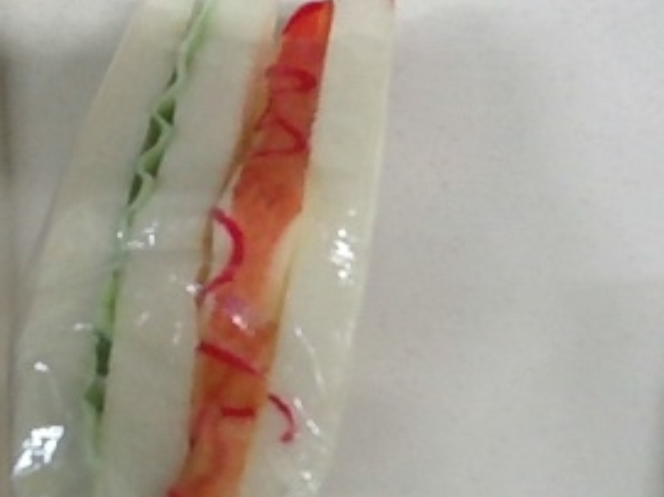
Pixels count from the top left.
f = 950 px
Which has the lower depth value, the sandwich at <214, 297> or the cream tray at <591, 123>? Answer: The sandwich
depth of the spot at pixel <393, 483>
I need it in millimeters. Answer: 238 mm
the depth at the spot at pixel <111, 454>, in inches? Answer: 5.0 in
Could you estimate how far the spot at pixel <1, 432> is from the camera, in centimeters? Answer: 23.1 cm
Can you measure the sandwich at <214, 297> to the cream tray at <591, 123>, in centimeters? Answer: 11.0 cm
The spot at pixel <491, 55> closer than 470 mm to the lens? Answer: Yes
